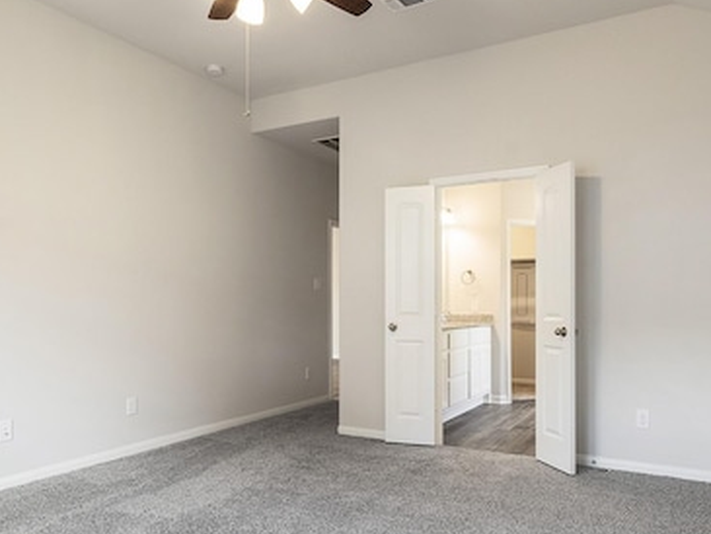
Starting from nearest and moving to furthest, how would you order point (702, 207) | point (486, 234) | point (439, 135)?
point (702, 207) < point (439, 135) < point (486, 234)

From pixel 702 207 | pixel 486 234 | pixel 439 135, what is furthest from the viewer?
pixel 486 234

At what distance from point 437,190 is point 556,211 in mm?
986

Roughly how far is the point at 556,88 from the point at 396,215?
1487mm

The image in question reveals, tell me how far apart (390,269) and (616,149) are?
1.85 metres

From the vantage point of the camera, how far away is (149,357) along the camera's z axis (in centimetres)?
430

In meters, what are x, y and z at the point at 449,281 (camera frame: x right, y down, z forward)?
(1.17, 0.20, 6.98)

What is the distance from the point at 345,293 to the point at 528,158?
6.04 ft

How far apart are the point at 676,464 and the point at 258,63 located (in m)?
4.22

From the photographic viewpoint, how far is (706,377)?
11.4 ft

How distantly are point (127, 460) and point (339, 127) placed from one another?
3215 millimetres

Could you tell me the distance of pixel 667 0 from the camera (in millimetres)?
3658

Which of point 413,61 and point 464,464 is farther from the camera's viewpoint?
point 413,61

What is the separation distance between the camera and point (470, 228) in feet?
22.3

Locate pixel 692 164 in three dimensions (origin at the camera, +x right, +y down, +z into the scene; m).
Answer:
(2.15, -0.65, 3.60)

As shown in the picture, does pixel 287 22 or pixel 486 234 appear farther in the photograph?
pixel 486 234

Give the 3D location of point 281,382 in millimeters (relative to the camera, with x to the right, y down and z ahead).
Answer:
(-762, 1205, 5711)

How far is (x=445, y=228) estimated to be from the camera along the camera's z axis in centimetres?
704

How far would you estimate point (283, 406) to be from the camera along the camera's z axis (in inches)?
225

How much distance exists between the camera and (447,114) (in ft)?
14.8

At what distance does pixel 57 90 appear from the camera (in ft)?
12.4

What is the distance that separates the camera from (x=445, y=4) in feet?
12.2

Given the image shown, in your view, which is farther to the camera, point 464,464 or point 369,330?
point 369,330
